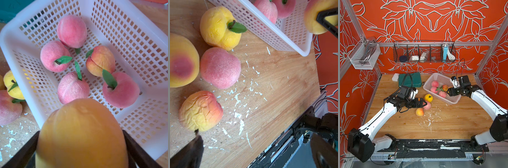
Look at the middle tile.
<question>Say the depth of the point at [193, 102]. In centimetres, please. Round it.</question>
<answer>~17 cm</answer>
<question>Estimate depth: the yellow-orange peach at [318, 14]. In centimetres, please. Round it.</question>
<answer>~21 cm</answer>
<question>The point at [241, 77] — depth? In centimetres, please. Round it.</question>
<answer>~29 cm</answer>
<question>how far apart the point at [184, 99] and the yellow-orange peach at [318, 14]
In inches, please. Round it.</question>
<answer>~13 in</answer>
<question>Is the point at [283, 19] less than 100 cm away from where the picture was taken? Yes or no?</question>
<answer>yes</answer>
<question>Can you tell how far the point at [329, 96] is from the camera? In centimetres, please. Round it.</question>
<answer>~67 cm</answer>
